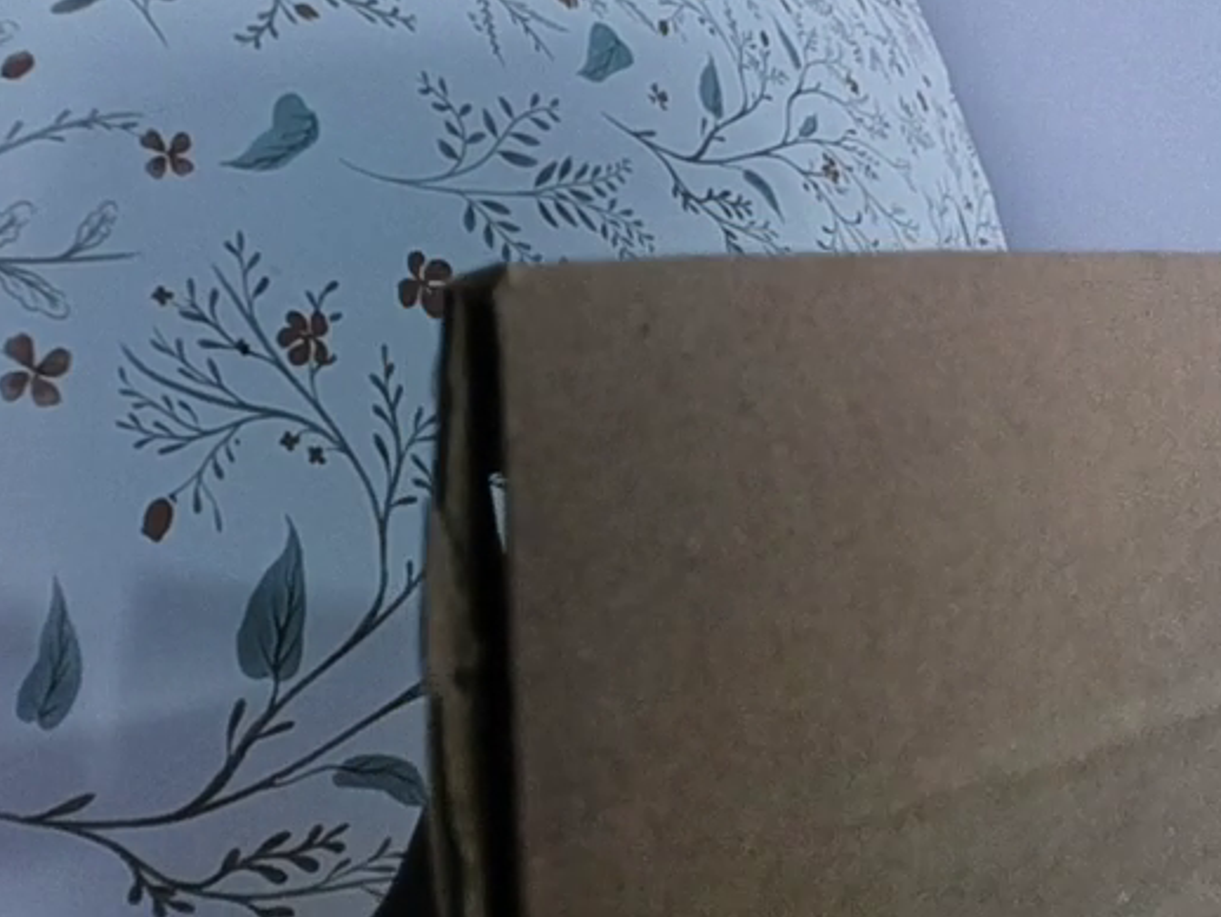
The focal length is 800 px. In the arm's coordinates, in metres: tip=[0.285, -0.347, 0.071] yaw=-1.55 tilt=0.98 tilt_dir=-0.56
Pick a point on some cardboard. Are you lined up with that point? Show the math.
Cardboard: at (875, 609)
Spot straight below the gripper: (516, 760)
Offset right in the image: about -0.011 m (as if seen from straight overhead; perspective puts the point's pixel right of the landing spot)
Offset up in the image: about 0.018 m
Image right, in the arm's axes = (cos(yaw), sin(yaw)) = (cos(-1.55), sin(-1.55)) = (0.021, -1.000)
Image up, in the arm's axes = (-sin(yaw), cos(yaw)) = (1.000, 0.021)
Move = offset right * image right + offset up * image up = -0.011 * (0.021, -1.000) + 0.018 * (1.000, 0.021) = (0.018, 0.011) m
Target = tip + move = (0.285, -0.347) + (0.018, 0.011) = (0.303, -0.336) m
Length of the move = sqrt(0.018^2 + 0.011^2) = 0.021 m
Lined up (within 0.02 m)? 0.021 >= 0.02, so no
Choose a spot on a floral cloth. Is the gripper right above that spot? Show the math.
Floral cloth: at (161, 90)
Spot straight below the gripper: (516, 760)
Offset right in the image: about -0.043 m
Offset up in the image: about 0.123 m
Image right, in the arm's axes = (cos(yaw), sin(yaw)) = (cos(-1.55), sin(-1.55)) = (0.021, -1.000)
Image up, in the arm's axes = (-sin(yaw), cos(yaw)) = (1.000, 0.021)
Move = offset right * image right + offset up * image up = -0.043 * (0.021, -1.000) + 0.123 * (1.000, 0.021) = (0.122, 0.046) m
Target = tip + move = (0.285, -0.347) + (0.122, 0.046) = (0.407, -0.301) m
Length of the move = sqrt(0.122^2 + 0.046^2) = 0.130 m
Lined up (within 0.02 m)? 0.130 >= 0.02, so no
